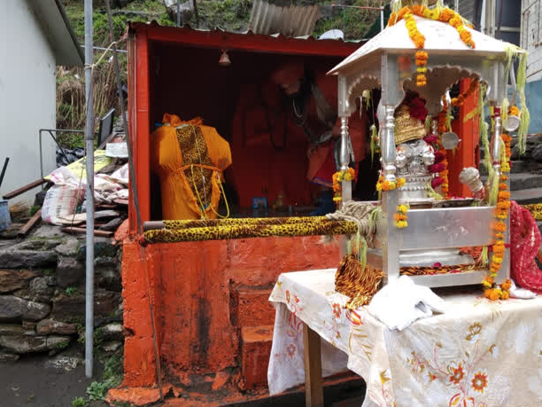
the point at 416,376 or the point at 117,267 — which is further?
the point at 117,267

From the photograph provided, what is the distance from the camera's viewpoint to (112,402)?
349 centimetres

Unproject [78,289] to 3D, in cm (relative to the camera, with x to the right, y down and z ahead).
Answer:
(-166, 74, 419)

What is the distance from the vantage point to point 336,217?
233 centimetres

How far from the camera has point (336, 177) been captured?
2612 mm

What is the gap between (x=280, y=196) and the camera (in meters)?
6.60

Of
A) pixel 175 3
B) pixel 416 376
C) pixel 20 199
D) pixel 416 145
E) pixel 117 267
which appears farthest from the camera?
pixel 20 199

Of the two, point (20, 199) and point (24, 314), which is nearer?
point (24, 314)

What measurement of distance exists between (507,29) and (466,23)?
7.11 meters

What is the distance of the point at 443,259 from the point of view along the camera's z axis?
2.09 meters

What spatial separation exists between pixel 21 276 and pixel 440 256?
3.53 meters

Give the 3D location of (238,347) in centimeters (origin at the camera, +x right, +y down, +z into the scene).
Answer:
(-26, 115, 388)

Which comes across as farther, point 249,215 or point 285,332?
point 249,215

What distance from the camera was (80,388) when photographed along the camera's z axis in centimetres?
375

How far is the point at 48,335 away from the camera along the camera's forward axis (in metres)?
4.15

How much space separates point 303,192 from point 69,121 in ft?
29.1

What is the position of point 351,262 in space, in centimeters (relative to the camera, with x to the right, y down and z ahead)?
(38, 28, 226)

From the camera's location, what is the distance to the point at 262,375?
359cm

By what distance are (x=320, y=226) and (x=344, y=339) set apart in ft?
1.68

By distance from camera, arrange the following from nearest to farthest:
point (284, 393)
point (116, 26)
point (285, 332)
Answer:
point (285, 332)
point (284, 393)
point (116, 26)

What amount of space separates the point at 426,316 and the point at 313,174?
4035 mm

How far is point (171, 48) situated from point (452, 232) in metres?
5.06

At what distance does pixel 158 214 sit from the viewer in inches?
215
